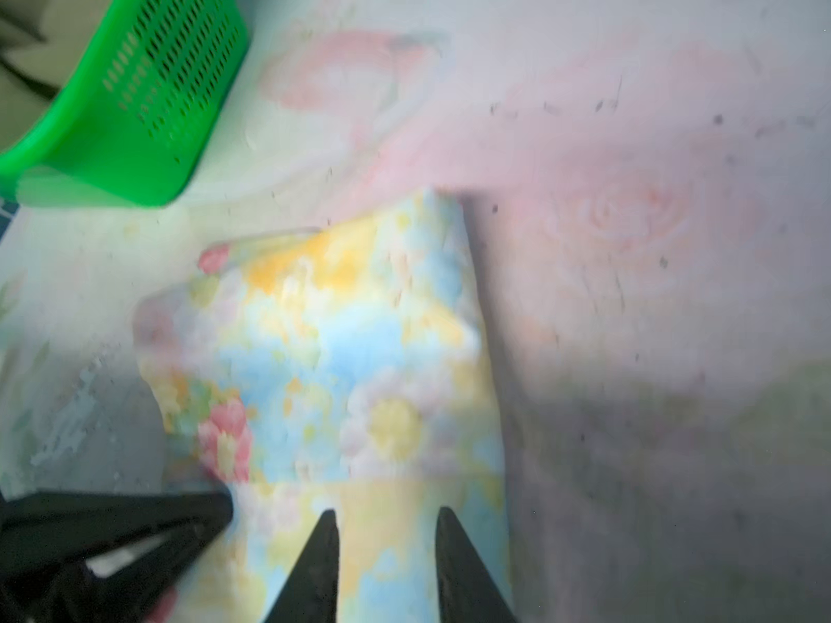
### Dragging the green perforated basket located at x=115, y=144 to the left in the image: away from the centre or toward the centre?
away from the centre

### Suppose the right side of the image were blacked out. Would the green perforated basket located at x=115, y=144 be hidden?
no

